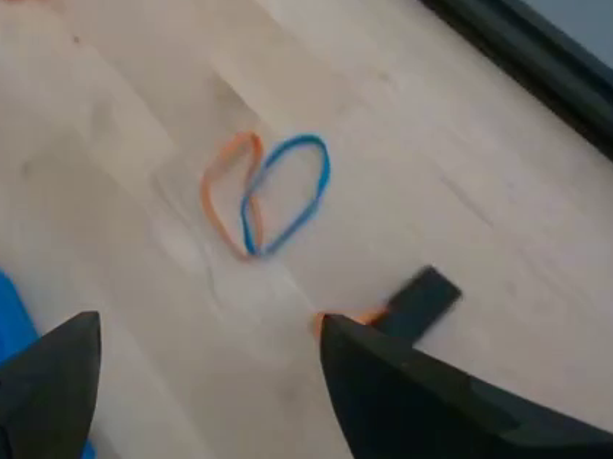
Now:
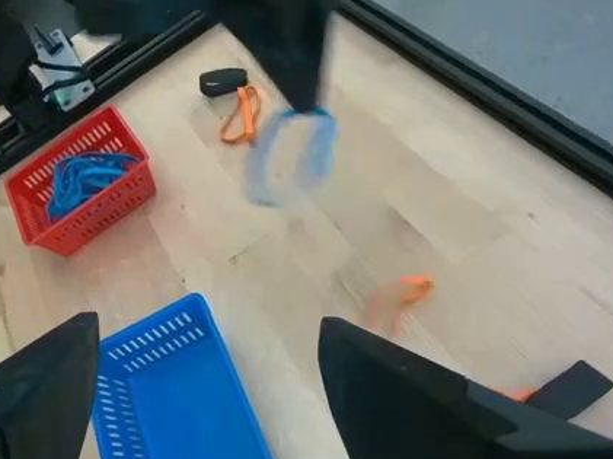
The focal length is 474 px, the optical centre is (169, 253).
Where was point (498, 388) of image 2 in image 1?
[341, 307]
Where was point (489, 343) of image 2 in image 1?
[333, 251]
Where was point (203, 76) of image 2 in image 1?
out of view
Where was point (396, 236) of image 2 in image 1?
[225, 118]
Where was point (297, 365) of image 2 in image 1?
[112, 303]
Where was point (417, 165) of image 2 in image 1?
[249, 13]
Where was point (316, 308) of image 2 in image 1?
[131, 225]
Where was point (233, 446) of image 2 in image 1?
hidden
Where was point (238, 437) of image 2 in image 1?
hidden
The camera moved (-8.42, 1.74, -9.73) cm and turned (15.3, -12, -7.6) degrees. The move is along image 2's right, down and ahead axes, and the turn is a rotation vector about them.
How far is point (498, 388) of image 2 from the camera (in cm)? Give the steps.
Same point in image 1: (341, 307)
Lens distortion: small
Without the rotation = (341, 307) rotated by (-15.3, 12, 7.6) degrees = (465, 492)
Shift in y = 492 - 388 = 104 px
Pixels from centre = 492 - 253 = 239 px
Depth = (focal length * move down - pixels from centre * move ahead) / shift = (474 * 1.74 - 239 * (-9.73)) / 104 = (824.76 - (-2325.47)) / 104 = 3150.23 / 104 = 30.3 cm
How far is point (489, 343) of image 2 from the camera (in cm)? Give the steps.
Same point in image 1: (333, 251)
Lens distortion: small
Without the rotation = (333, 251) rotated by (-15.3, 12, 7.6) degrees = (455, 420)
Shift in y = 420 - 343 = 77 px
Pixels from centre = 420 - 253 = 167 px
Depth = (focal length * move down - pixels from centre * move ahead) / shift = (474 * 1.74 - 167 * (-9.73)) / 77 = (824.76 - (-1624.91)) / 77 = 2449.67 / 77 = 31.8 cm
